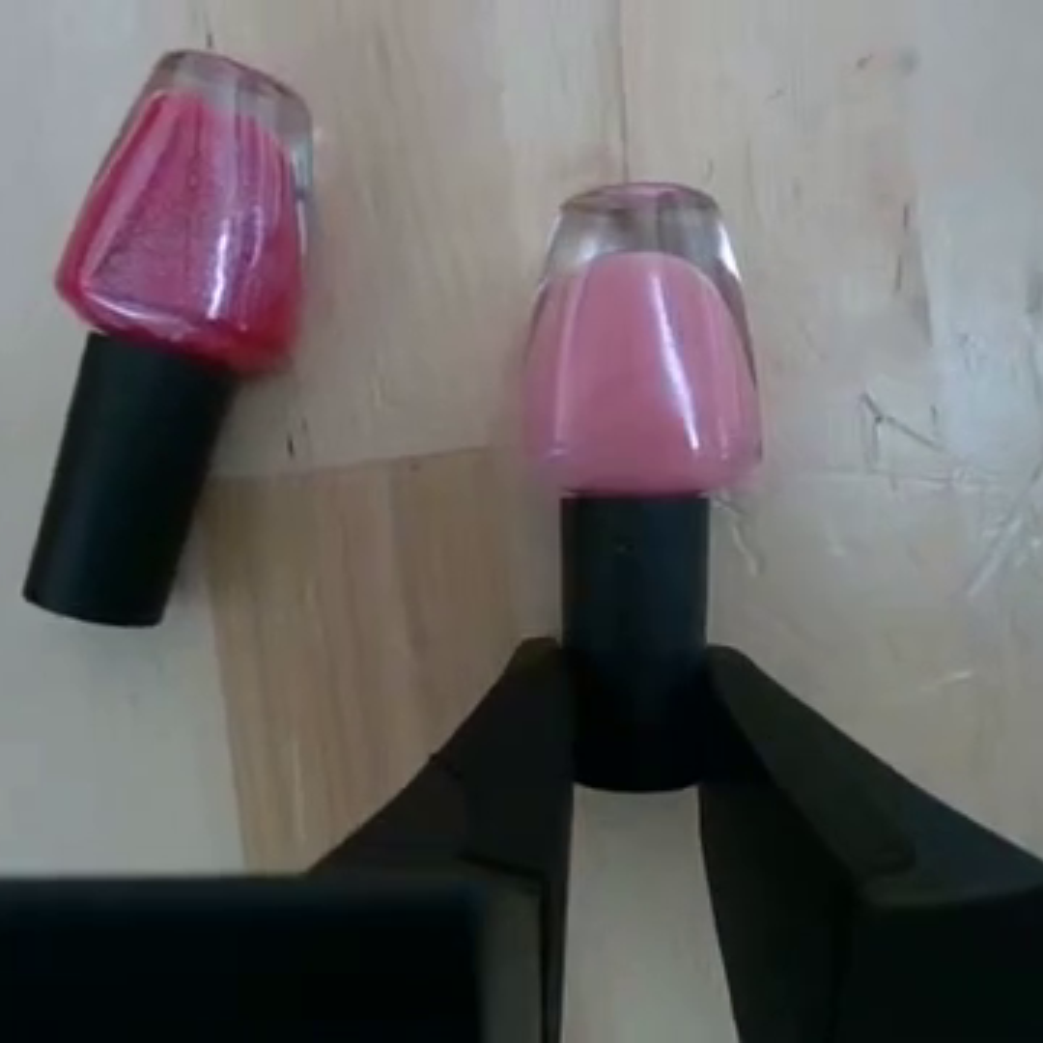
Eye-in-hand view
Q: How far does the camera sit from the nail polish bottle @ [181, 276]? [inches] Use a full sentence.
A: The nail polish bottle @ [181, 276] sits 4.2 inches from the camera.
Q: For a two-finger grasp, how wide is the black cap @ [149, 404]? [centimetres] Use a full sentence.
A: Edge to edge, the black cap @ [149, 404] spans 1.6 centimetres.
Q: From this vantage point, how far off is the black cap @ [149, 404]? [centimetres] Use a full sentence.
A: In camera coordinates, the black cap @ [149, 404] has a depth of 10.7 centimetres.
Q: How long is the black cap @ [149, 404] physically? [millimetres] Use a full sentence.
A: The longest measurement of the black cap @ [149, 404] is around 33 millimetres.
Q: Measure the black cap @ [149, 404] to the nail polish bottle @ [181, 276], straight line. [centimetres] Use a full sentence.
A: A straight line from the black cap @ [149, 404] to the nail polish bottle @ [181, 276] would be 1.5 centimetres long.
